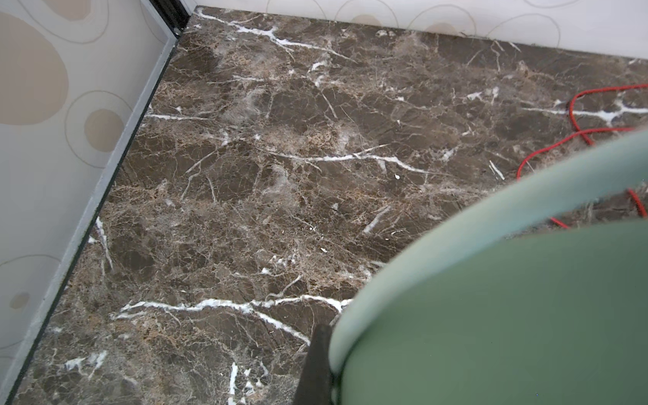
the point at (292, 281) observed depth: 0.29 m
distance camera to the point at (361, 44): 0.37 m
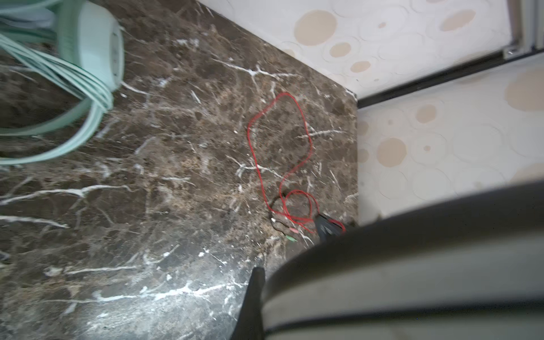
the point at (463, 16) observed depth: 0.42 m
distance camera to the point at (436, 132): 0.63 m
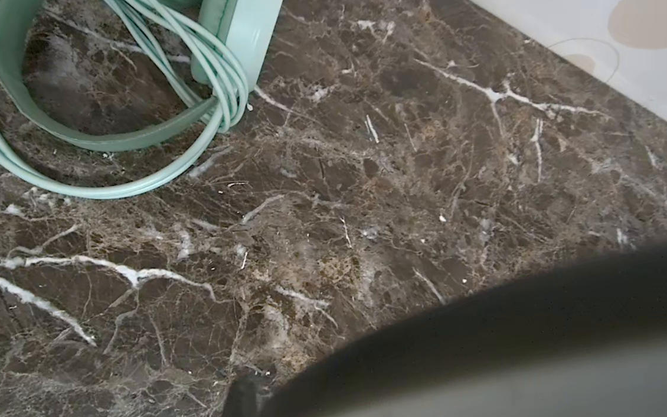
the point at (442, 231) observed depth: 0.40 m
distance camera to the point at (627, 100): 0.56 m
